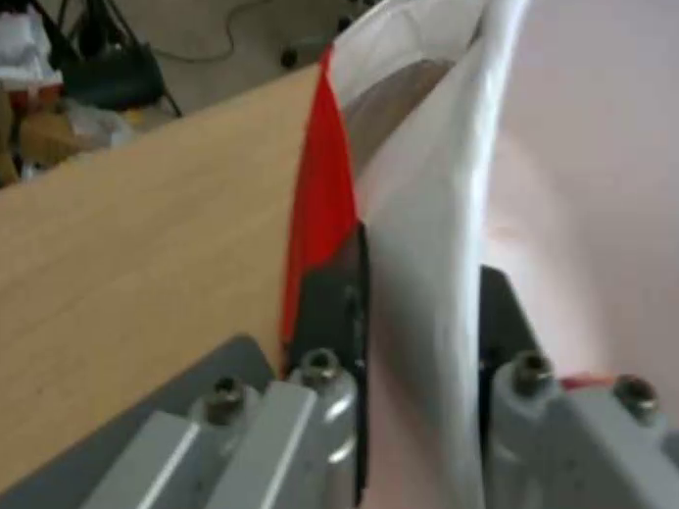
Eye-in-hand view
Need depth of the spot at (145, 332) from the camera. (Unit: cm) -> 43.7 centimeters
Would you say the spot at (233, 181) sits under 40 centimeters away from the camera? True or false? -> False
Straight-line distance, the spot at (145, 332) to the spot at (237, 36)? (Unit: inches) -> 78.8 inches
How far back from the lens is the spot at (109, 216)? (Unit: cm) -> 51.0 centimeters
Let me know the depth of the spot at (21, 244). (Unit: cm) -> 47.7 centimeters
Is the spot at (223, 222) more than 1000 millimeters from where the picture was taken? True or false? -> False
